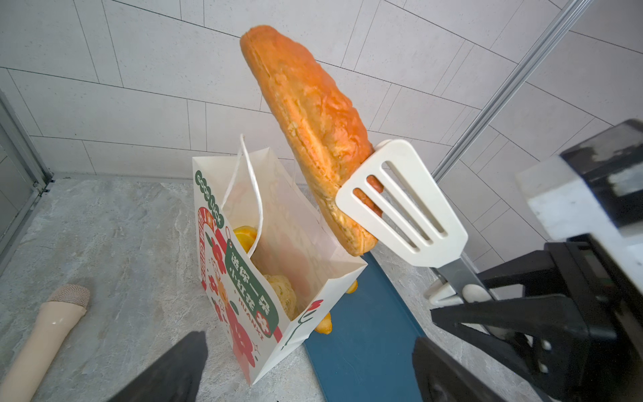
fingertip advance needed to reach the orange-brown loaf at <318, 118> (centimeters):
7.0
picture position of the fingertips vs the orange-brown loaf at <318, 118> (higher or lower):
lower
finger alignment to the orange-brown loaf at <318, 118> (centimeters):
right: 0.6, up: 7.7
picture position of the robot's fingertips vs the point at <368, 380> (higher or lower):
higher
